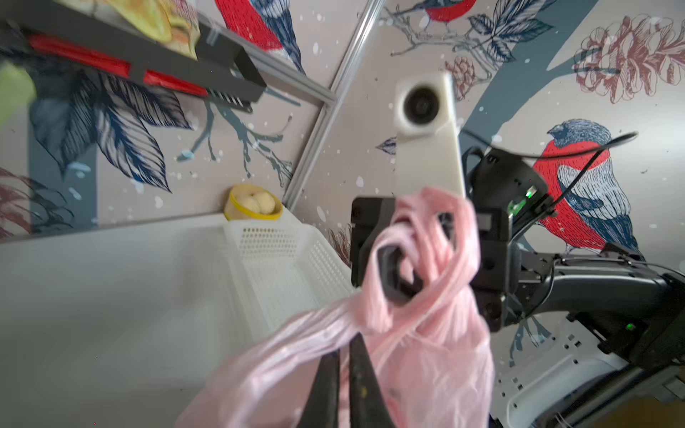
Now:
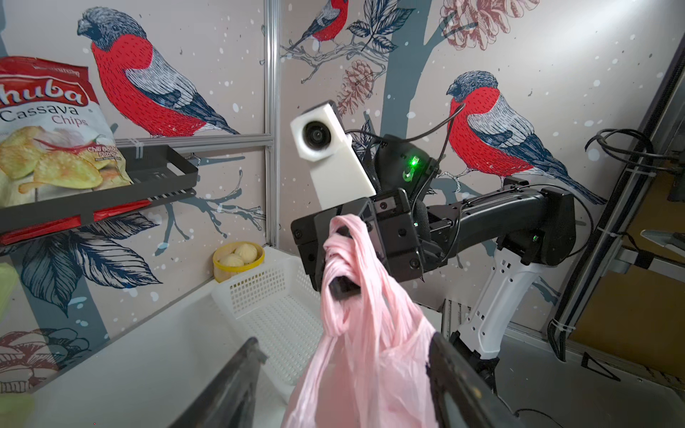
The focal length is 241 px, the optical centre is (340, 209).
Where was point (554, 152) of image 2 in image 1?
[641, 244]
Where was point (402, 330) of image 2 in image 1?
moved
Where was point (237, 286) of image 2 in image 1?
[250, 232]
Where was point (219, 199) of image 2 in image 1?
[259, 136]
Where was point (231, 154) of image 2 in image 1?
[289, 94]
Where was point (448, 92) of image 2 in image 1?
[550, 132]
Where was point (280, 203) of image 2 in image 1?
[313, 170]
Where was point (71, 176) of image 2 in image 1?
[140, 13]
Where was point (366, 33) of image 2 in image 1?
[487, 32]
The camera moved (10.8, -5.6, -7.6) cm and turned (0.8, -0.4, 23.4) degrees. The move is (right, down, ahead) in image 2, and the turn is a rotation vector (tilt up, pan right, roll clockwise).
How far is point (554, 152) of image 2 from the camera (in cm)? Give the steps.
In image 1: (641, 244)
Lens distortion: small
With the camera's turn undone = (641, 244) rotated by (-0.8, 0.4, -23.4) degrees = (635, 124)
Shift in x = 635 - 554 = 81 px
Pixels from centre = 635 - 340 = 295 px
Depth = (focal length · move right - pixels from centre · move ahead) / shift = (241 · 10.8 - 295 · (-7.6)) / 81 = (2602.8 - (-2242)) / 81 = 4844.8 / 81 = 59.8 cm
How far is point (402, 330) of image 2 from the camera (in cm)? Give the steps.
In image 1: it moved, so can't triangulate
Depth by eye ≈ 11.3 cm
